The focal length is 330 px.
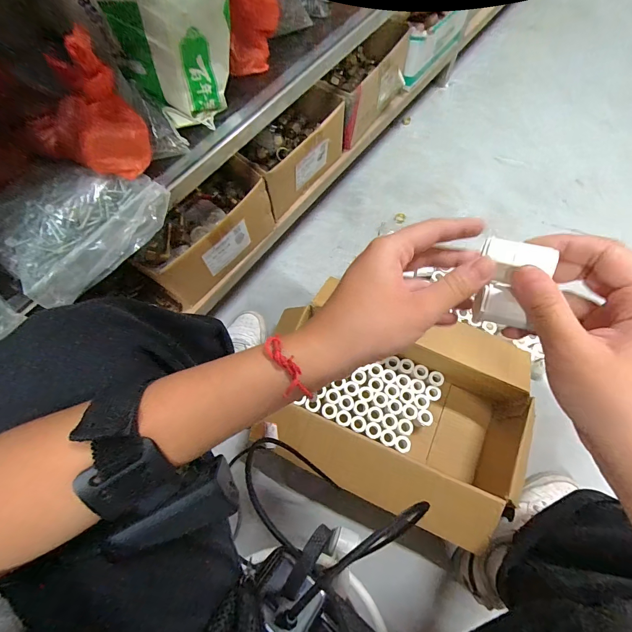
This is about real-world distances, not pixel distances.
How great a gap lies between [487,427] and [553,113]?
87.2cm

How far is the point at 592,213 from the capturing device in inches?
29.92

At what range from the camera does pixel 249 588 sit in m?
0.258

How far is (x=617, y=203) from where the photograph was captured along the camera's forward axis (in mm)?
772

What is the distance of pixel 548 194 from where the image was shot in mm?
772

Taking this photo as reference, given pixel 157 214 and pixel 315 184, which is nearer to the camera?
pixel 157 214

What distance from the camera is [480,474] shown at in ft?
1.869

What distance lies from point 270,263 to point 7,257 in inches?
18.10

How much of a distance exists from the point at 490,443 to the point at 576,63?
1099 millimetres

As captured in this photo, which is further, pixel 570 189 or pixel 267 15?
pixel 570 189

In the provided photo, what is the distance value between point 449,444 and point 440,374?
0.123m

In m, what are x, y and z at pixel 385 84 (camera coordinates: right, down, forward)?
(0.135, -0.451, 0.642)

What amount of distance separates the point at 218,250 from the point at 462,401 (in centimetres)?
50.4

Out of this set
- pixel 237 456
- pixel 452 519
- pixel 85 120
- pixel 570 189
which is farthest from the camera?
pixel 570 189

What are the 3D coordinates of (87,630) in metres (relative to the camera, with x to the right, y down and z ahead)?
(-0.139, 0.190, 0.200)

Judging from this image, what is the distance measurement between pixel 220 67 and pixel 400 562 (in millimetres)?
728

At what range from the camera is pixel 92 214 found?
33.0 cm

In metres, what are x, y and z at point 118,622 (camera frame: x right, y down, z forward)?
(-0.128, 0.199, 0.214)

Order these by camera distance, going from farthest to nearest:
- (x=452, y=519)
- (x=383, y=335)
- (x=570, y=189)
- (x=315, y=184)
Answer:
(x=570, y=189) > (x=315, y=184) > (x=452, y=519) > (x=383, y=335)

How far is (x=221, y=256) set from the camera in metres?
0.536

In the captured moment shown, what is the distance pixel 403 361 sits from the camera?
0.600 metres

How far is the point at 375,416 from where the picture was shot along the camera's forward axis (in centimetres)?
57.4
